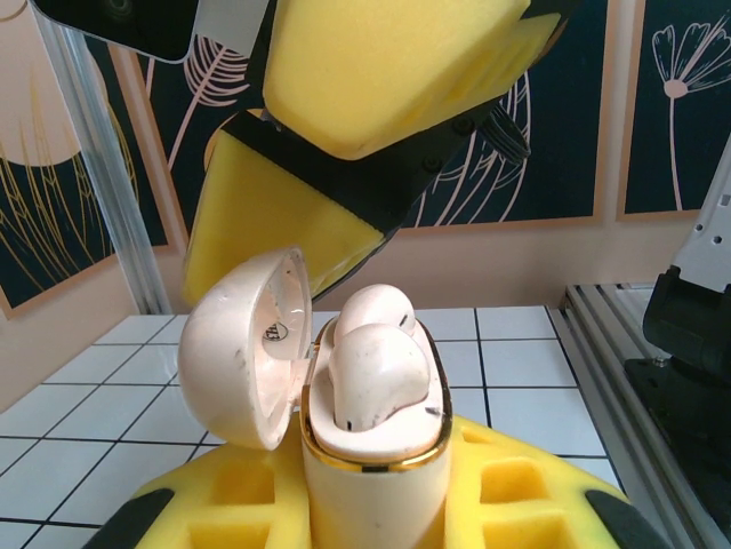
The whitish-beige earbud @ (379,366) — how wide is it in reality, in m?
Somewhere near 0.014 metres.
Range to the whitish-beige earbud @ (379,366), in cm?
Looks like 6.1 centimetres.
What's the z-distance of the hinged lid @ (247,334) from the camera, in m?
I'd say 0.058 metres.
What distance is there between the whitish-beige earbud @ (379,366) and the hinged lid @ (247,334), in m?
Around 0.018 metres, point to point.
